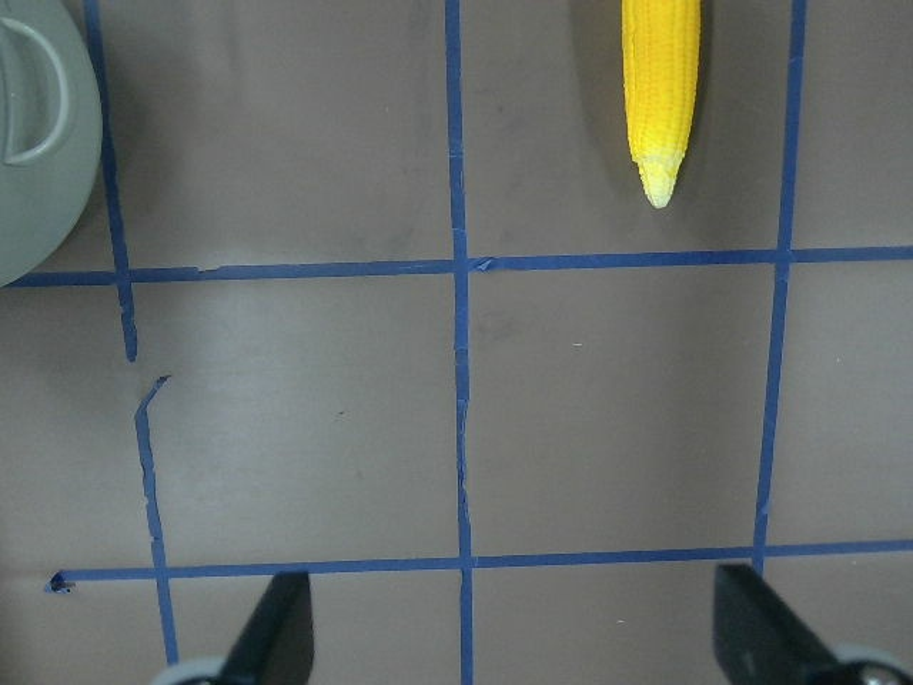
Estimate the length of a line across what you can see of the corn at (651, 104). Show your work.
Physical span ≈ 4.5 cm
Endpoints: (624, 104), (695, 104)
Apparent span = 695 - 624 = 71 px
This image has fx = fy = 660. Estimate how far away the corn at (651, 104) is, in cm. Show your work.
Depth = focal length · physical span / apparent span = 660 · 4.5 / 71 = 41.8 cm
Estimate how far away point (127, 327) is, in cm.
48.8
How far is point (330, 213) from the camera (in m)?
0.473
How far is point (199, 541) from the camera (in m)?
0.526
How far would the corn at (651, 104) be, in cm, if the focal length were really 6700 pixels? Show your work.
Depth = focal length · physical span / apparent span = 6700 · 4.5 / 71 = 424.6 cm
